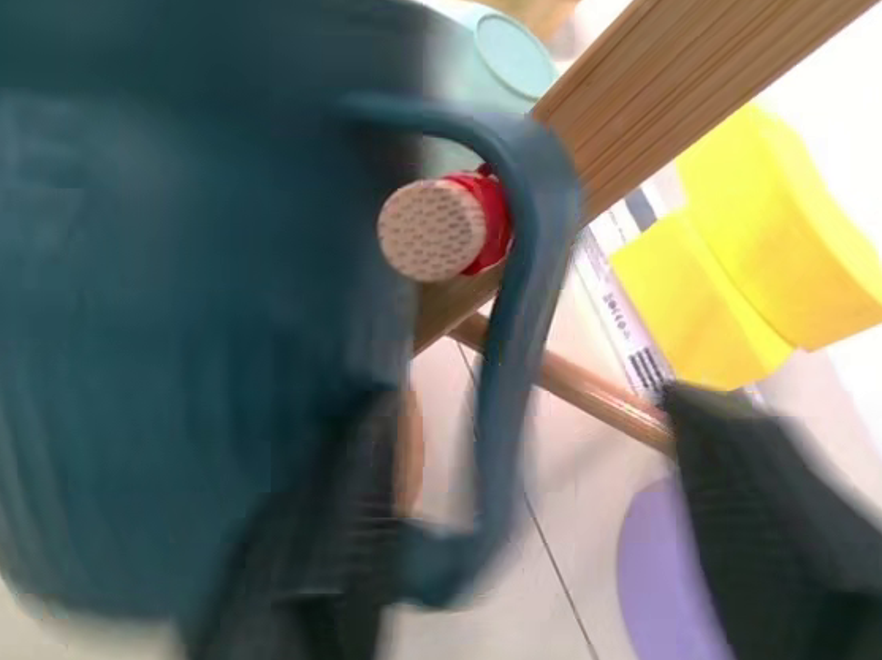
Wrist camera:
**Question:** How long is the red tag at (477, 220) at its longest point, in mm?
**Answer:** 17 millimetres.

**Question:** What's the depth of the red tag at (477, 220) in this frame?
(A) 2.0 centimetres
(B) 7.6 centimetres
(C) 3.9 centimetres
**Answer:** B

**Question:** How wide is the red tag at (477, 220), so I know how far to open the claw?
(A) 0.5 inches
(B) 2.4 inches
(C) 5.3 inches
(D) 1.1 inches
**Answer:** A

